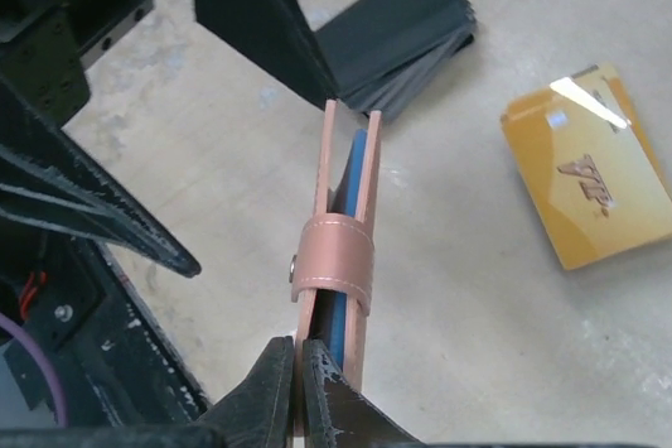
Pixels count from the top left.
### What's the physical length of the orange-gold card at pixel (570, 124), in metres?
about 0.094 metres

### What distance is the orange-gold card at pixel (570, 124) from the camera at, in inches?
about 10.9 inches

